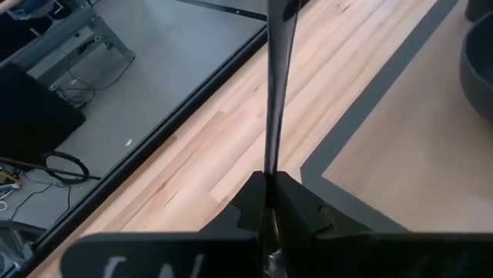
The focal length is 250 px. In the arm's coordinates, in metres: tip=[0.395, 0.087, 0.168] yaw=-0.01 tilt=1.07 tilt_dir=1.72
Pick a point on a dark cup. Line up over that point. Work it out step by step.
Dark cup: pixel (476, 56)
Where the gripper would land: (271, 185)
Gap right in the picture ≈ 0.197 m
Gap up in the picture ≈ 0.170 m
Picture right, in the arm's axes = (cos(yaw), sin(yaw)) = (cos(-0.01), sin(-0.01)) = (1.000, -0.010)
Picture up, in the arm's axes = (-sin(yaw), cos(yaw)) = (0.010, 1.000)
Move = gap right · picture right + gap up · picture up = 0.197 · (1.000, -0.010) + 0.170 · (0.010, 1.000) = (0.199, 0.168) m
Goal = tip + move = (0.395, 0.087) + (0.199, 0.168) = (0.594, 0.255) m
Length of the move = √(0.199² + 0.168²) = 0.260 m
Already lined up (within 0.02 m)? 0.260 ≥ 0.02, so no
